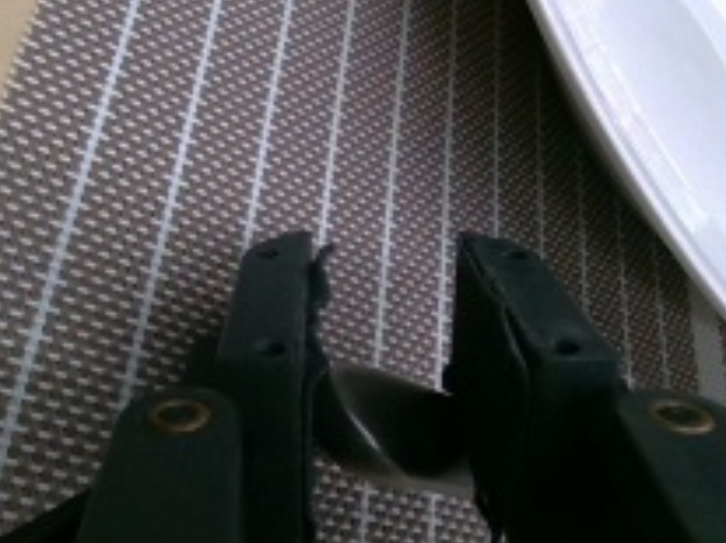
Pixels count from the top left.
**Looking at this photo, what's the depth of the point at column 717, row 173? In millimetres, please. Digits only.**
204

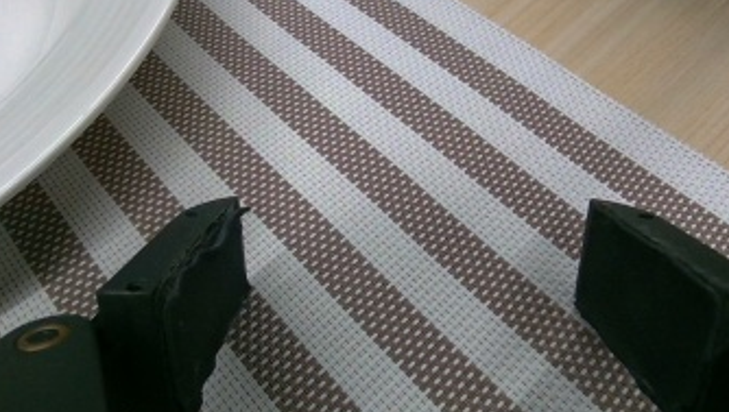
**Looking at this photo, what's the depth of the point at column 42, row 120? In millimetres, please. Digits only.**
86

